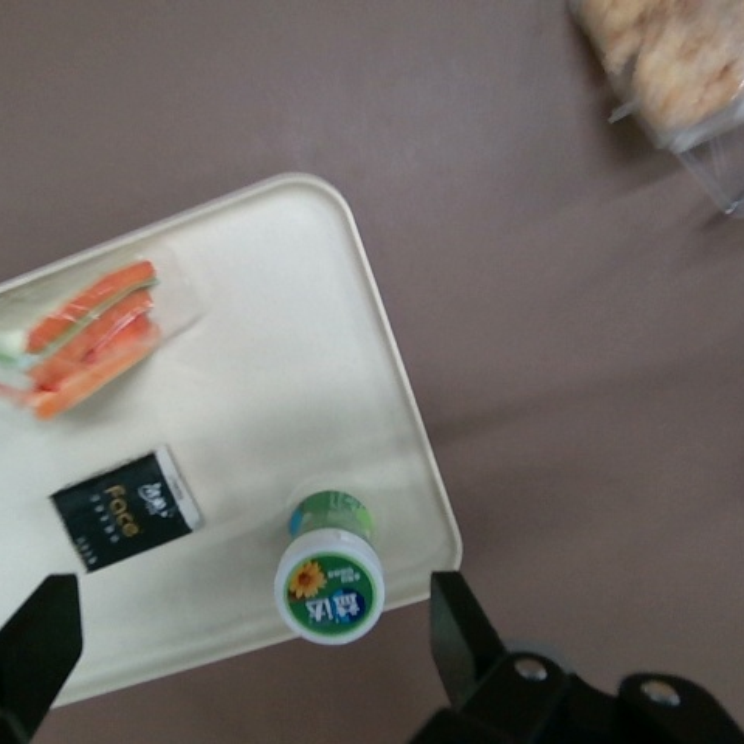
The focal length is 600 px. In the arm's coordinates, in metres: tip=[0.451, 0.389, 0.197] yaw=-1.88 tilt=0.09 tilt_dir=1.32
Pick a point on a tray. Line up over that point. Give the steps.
Tray: at (279, 402)
Going straight down, the gripper lands at: (314, 413)
Offset right in the image ≈ -0.021 m
Offset up in the image ≈ 0.007 m
Image right, in the arm's axes = (cos(yaw), sin(yaw)) = (cos(-1.88), sin(-1.88)) = (-0.304, -0.953)
Image up, in the arm's axes = (-sin(yaw), cos(yaw)) = (0.953, -0.304)
Move = offset right × image right + offset up × image up = -0.021 × (-0.304, -0.953) + 0.007 × (0.953, -0.304) = (0.013, 0.018) m
Goal = tip + move = (0.451, 0.389) + (0.013, 0.018) = (0.464, 0.407) m
Length of the move = √(0.013² + 0.018²) = 0.022 m
Already lined up (within 0.02 m)? 0.022 ≥ 0.02, so no
